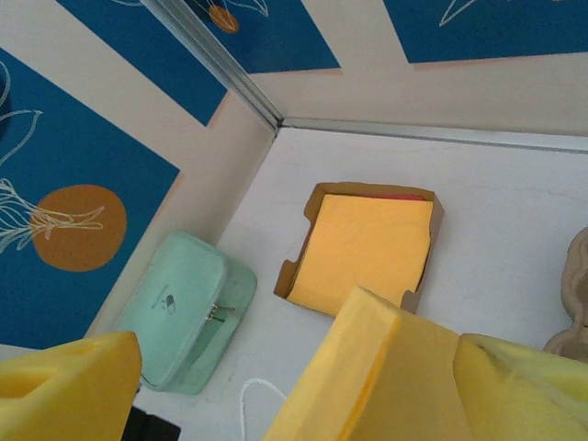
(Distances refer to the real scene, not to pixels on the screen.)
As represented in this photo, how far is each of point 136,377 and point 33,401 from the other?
0.035 metres

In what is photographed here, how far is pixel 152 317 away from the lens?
0.667 m

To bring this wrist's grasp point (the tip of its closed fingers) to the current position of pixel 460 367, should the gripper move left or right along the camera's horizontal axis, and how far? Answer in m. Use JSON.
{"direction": "right", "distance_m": 0.041}

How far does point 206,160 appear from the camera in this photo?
79.6 centimetres

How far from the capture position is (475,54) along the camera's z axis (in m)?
0.460

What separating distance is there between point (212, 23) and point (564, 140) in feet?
2.000

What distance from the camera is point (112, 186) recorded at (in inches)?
26.14

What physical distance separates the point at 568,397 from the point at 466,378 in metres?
0.027

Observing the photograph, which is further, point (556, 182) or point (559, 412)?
point (556, 182)

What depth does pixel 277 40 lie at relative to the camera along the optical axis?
62.5 centimetres

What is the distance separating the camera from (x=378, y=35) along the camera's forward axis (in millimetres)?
506

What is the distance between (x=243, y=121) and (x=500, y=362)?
2.704ft

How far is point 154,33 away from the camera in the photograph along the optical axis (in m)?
0.653

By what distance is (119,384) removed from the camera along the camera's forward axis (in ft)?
0.276

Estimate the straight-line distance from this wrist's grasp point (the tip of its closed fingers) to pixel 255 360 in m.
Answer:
0.556

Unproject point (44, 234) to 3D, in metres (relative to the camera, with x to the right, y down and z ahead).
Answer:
(-0.417, 0.024, 0.601)

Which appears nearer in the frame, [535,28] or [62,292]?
[535,28]

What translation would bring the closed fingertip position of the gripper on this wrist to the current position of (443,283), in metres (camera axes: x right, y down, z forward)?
(0.206, 0.053, 0.400)

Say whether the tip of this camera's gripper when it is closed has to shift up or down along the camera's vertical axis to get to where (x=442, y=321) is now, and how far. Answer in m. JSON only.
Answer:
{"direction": "down", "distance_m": 0.099}

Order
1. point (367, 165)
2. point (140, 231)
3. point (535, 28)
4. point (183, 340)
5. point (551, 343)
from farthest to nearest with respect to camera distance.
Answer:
1. point (140, 231)
2. point (367, 165)
3. point (183, 340)
4. point (535, 28)
5. point (551, 343)

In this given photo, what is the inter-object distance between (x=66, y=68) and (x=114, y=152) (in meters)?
0.149

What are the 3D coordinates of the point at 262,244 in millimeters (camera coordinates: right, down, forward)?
(-59, 48, 716)

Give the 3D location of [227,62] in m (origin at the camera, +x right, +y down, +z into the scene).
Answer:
(-0.135, -0.330, 0.747)

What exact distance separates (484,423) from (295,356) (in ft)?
1.708

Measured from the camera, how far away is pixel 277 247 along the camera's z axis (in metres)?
0.689

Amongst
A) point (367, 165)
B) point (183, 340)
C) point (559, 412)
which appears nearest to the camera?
point (559, 412)
